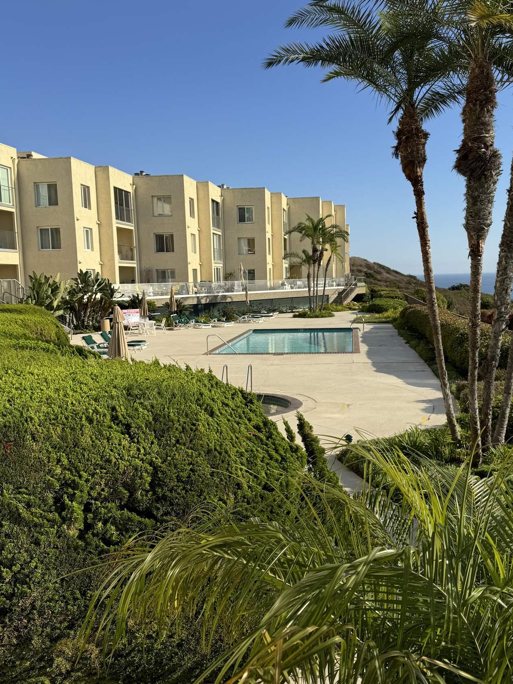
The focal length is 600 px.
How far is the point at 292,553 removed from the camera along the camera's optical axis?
2.52m

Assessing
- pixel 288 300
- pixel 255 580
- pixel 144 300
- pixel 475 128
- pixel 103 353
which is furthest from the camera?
pixel 288 300

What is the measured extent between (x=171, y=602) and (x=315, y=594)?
1224 millimetres

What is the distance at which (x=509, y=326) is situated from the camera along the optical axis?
74.3 feet

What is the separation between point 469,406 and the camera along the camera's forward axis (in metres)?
8.27

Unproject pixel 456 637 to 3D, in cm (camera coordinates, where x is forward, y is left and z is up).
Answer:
(207, -70, -104)

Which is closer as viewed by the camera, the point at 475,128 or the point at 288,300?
the point at 475,128

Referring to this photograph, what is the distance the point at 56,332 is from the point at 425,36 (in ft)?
27.1

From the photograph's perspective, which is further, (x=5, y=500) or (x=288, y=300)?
(x=288, y=300)

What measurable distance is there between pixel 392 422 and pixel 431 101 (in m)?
5.60

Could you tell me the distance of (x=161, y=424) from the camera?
13.1 ft

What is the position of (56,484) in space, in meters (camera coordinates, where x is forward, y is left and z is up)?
(3.48, 1.14, -0.81)

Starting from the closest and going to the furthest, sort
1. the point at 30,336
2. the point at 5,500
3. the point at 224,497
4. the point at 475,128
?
the point at 5,500
the point at 224,497
the point at 475,128
the point at 30,336

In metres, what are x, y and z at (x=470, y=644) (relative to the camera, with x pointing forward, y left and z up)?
(2.09, -0.76, -1.08)

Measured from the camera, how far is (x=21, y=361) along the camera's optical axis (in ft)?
18.7

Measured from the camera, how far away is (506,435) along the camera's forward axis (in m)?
9.08

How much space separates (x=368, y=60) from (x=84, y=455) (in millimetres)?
7783

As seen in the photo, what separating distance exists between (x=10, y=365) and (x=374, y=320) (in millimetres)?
28466

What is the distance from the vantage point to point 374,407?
11.7m

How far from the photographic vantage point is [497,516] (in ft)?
8.94

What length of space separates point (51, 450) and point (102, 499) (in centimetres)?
42

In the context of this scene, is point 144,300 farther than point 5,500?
Yes

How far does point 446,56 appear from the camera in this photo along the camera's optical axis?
8599 millimetres
